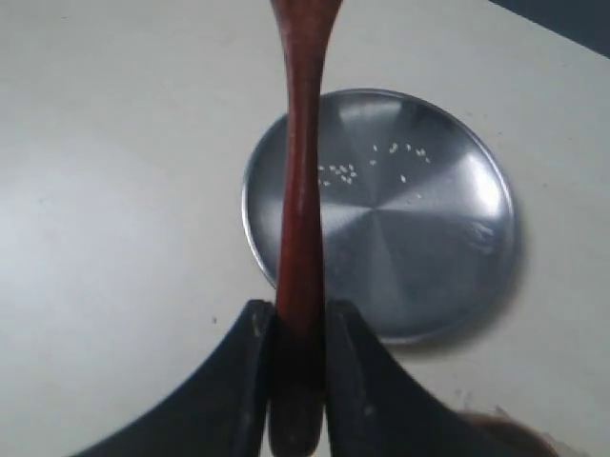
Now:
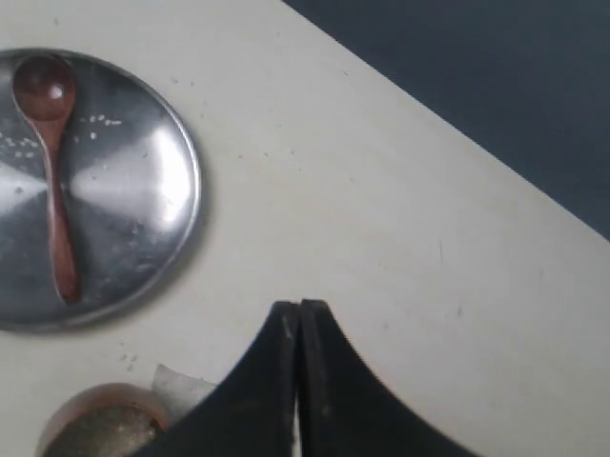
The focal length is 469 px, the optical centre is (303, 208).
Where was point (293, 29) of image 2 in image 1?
[583, 58]
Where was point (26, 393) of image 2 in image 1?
hidden
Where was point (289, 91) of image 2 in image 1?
[590, 117]
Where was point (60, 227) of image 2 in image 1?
[382, 247]
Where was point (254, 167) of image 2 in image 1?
[564, 193]
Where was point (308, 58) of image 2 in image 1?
[605, 84]
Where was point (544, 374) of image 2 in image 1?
out of view
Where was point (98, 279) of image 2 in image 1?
[422, 300]
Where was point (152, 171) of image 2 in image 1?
[461, 197]
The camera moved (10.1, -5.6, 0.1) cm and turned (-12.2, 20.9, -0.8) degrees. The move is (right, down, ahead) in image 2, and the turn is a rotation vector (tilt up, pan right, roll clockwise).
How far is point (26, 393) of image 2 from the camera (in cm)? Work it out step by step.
In image 1: hidden, so can't triangulate
Depth by eye ≈ 29.9 cm
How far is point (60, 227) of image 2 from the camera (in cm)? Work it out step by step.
In image 1: (382, 247)
Lens distortion: small
Without the rotation = (382, 247) rotated by (12.2, -20.9, 0.8) degrees = (208, 145)
Disparity in x = 208 − 60 = 148 px
Pixels from centre = 208 − 303 = -95 px
Depth = (focal length × move right − pixels from centre × move ahead) / disparity = (469 × 10.1 − (-95) × 0.1) / 148 = (4736.9 − (-9.5)) / 148 = 4746.4 / 148 = 32.1 cm
